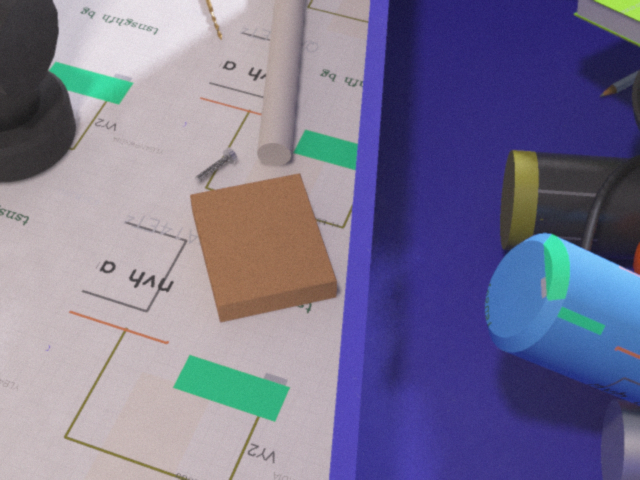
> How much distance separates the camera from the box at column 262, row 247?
71 centimeters, roughly.
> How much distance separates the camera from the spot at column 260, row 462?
64 centimeters, roughly.
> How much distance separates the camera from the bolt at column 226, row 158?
78 centimeters, roughly.
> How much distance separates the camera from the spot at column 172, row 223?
75 centimeters, roughly.
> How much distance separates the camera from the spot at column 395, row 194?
76 centimeters, roughly.
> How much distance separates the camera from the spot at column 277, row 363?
68 centimeters, roughly.
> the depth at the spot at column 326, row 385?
Roughly 67 centimeters from the viewpoint.
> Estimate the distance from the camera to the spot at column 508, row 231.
The camera is 70 centimeters from the spot at column 508, row 231.
